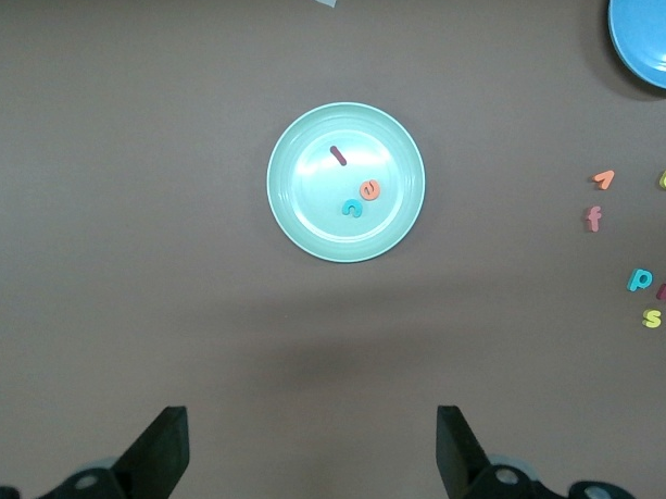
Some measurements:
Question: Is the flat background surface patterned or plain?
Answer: It is a plain grey-brown with soft shadows and no printed pattern.

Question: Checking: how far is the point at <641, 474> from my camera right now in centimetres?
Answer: 58.6 centimetres

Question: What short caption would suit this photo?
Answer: Small letters on and around a teal plate

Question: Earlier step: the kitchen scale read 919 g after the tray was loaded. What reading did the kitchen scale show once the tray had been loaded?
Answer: The kitchen scale showed 919 g.

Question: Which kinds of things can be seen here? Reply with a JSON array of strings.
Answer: ["teal plate", "blue plate", "small colourful letters", "black gripper fingers"]

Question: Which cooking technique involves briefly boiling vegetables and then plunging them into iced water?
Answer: That technique is called blanching.

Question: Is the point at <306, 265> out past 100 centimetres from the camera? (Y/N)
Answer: N

